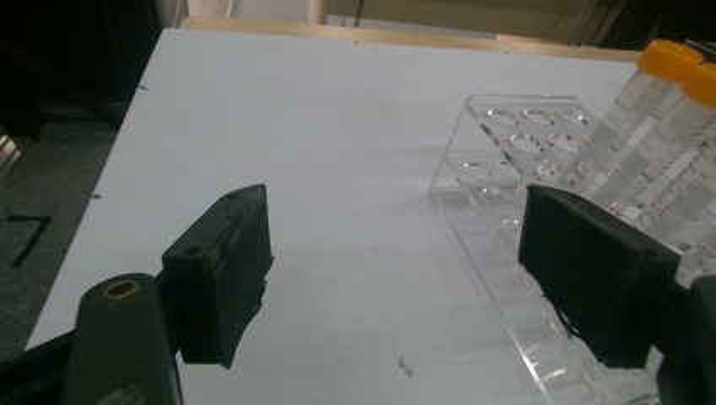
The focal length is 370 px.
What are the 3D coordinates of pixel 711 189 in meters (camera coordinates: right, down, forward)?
(0.141, -0.005, 0.145)

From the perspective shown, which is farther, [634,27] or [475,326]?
[634,27]

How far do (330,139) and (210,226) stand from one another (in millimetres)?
211

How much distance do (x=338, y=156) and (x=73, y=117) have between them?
4.658 ft

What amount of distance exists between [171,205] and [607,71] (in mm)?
542

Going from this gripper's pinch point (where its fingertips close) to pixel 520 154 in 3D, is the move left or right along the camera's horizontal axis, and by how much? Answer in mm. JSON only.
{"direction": "right", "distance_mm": 68}

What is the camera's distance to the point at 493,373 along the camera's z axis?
0.17 meters

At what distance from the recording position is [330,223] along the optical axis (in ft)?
0.71

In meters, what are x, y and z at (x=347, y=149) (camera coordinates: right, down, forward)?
(-0.008, -0.039, 0.272)

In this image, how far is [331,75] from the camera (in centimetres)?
35.4

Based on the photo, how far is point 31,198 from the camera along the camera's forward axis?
40.48 inches

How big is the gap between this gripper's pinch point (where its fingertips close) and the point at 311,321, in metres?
0.09

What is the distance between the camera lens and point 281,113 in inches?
11.52

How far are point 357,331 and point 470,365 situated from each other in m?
0.05

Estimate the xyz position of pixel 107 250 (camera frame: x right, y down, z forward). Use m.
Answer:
(-0.124, 0.024, 0.180)

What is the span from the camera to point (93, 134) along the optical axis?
1261 mm

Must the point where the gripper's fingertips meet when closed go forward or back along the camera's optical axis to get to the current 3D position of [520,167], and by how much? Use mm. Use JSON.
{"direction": "forward", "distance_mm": 54}

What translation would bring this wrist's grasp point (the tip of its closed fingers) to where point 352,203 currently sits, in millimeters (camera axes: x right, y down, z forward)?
(-13, -1, 121)

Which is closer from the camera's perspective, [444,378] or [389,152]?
[444,378]

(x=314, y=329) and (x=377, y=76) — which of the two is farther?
(x=377, y=76)

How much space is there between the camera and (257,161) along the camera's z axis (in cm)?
24.8

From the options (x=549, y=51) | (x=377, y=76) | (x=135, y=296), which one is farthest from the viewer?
(x=549, y=51)

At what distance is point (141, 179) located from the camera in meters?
0.22

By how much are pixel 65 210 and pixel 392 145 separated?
1124 millimetres

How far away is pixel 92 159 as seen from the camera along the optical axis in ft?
3.85

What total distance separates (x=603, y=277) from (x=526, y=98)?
0.533 ft

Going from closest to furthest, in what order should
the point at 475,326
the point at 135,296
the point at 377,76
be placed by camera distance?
the point at 135,296
the point at 475,326
the point at 377,76
